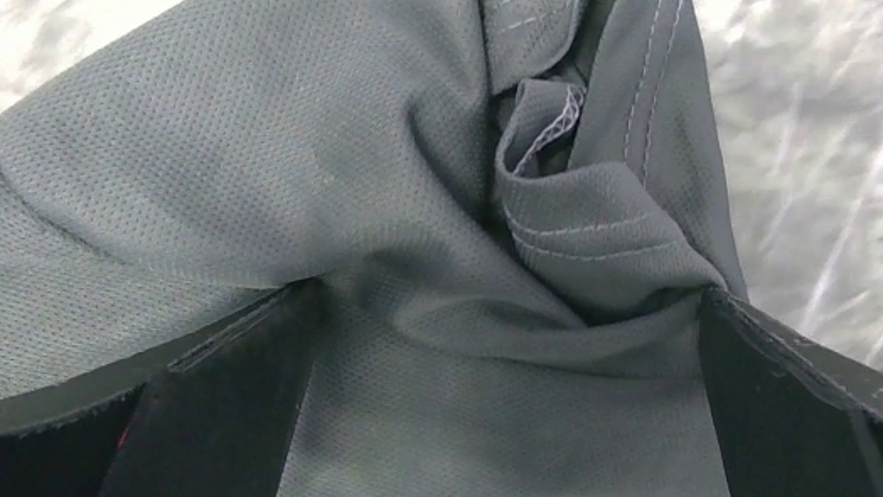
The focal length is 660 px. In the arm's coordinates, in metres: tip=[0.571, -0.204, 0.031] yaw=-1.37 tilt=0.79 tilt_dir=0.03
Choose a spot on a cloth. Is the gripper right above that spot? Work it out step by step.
Cloth: at (437, 108)
Where the gripper would land: (507, 300)
Error right in the picture ≈ -0.016 m
Error up in the picture ≈ 0.042 m
Picture right, in the arm's axes = (cos(yaw), sin(yaw)) = (cos(-1.37), sin(-1.37)) = (0.199, -0.980)
Picture up, in the arm's axes = (-sin(yaw), cos(yaw)) = (0.980, 0.199)
Move = error right × picture right + error up × picture up = -0.016 × (0.199, -0.980) + 0.042 × (0.980, 0.199) = (0.038, 0.024) m
Goal = tip + move = (0.571, -0.204) + (0.038, 0.024) = (0.609, -0.180) m
Length of the move = √(0.038² + 0.024²) = 0.045 m
Lined up (within 0.02 m)? 0.045 ≥ 0.02, so no
